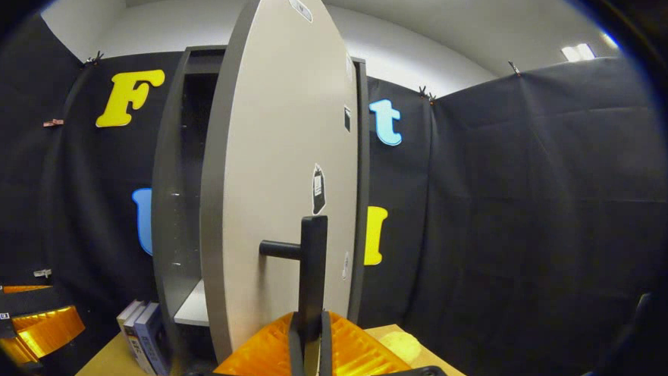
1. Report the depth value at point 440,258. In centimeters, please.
113.4 centimeters.
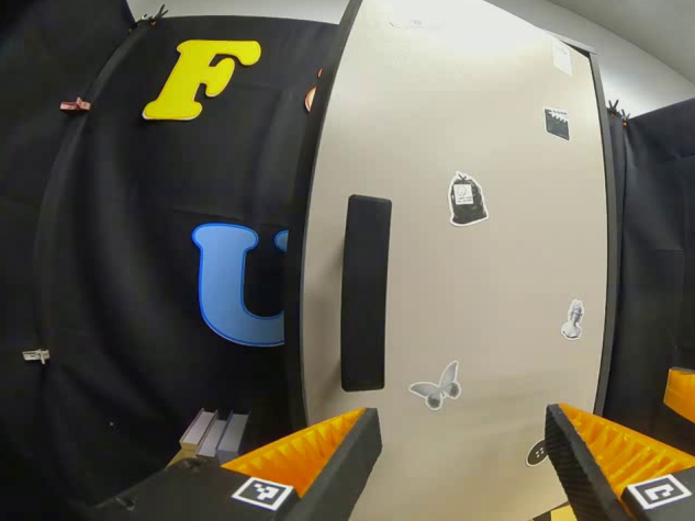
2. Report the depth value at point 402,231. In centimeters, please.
34.5 centimeters.
